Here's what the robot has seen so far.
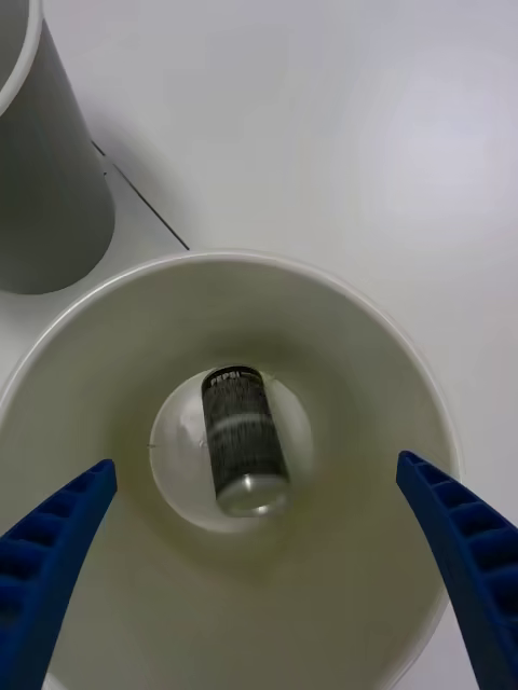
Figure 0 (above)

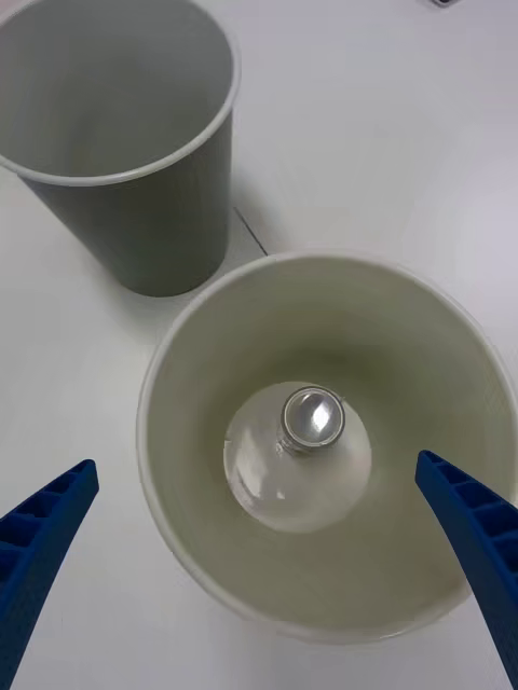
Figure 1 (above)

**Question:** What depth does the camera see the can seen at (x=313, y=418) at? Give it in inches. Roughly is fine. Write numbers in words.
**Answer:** Fourteen inches

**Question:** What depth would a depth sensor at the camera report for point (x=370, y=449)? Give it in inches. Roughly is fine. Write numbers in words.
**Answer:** Seventeen inches

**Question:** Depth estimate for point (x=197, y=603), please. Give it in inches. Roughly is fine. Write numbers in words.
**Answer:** Sixteen inches

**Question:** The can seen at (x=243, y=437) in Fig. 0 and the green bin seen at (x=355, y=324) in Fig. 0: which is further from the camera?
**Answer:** The can

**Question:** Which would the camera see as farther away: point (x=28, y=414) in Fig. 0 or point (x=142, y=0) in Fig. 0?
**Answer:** Point (x=142, y=0) in Fig. 0

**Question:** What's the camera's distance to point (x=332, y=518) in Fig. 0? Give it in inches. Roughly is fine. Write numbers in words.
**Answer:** Twelve inches

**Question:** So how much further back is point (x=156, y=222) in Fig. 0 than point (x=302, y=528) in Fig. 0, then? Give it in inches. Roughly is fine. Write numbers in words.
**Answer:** Five inches

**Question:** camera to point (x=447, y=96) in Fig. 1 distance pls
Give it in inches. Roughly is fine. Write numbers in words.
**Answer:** Twenty-four inches

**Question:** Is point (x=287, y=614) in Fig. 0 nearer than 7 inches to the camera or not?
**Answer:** Nope

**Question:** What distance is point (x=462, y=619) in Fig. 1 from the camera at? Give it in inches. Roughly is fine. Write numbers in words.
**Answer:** Sixteen inches

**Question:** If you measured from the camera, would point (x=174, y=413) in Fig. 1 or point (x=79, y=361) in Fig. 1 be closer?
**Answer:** Point (x=174, y=413) in Fig. 1

